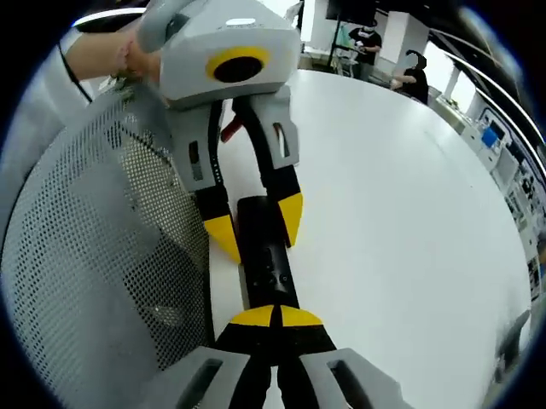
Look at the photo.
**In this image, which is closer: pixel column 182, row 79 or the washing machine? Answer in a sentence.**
I can't spot any washing machine.

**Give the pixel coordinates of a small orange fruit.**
This image doesn't seem to have a small orange fruit in it.

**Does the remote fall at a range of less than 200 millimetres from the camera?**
yes

